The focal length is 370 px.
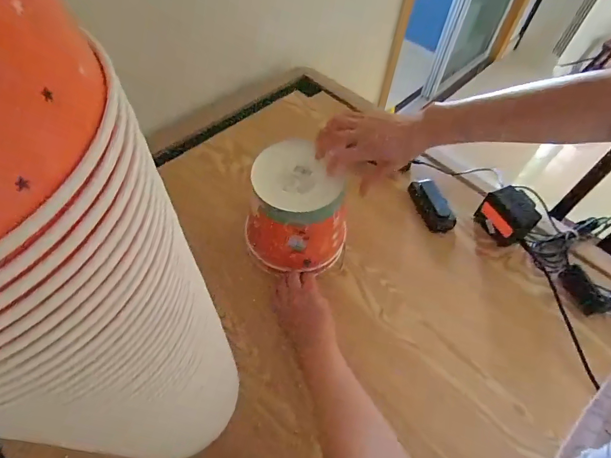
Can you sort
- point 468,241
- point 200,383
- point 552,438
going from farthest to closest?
point 468,241, point 552,438, point 200,383

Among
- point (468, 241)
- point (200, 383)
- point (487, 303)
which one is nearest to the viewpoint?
point (200, 383)

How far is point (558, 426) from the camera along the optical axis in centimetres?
49.1

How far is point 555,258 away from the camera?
24.58 inches

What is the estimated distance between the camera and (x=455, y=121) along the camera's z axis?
472 mm

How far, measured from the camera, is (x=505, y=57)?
2463mm

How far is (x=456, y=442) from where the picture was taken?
1.616 feet

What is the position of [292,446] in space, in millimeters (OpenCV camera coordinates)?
(-17, 277, 474)

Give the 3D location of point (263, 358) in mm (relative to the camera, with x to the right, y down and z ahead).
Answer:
(-61, 186, 532)

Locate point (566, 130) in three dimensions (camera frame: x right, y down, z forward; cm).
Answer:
(29.5, -11.1, 42.9)

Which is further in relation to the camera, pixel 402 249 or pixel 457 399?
pixel 402 249

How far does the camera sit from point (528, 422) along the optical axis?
49.7 centimetres

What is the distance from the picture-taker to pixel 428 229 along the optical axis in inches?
26.21

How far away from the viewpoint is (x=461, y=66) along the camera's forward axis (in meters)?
2.45

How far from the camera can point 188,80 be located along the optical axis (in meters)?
0.75

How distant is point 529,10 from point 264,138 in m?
2.30

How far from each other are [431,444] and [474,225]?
0.35m

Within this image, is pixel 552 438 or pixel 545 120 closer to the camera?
pixel 545 120

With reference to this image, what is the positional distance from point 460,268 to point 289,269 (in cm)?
28.7

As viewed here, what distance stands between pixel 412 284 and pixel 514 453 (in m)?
0.25

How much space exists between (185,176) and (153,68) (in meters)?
0.23

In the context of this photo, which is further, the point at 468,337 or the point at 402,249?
the point at 402,249

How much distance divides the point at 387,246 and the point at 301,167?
206 millimetres
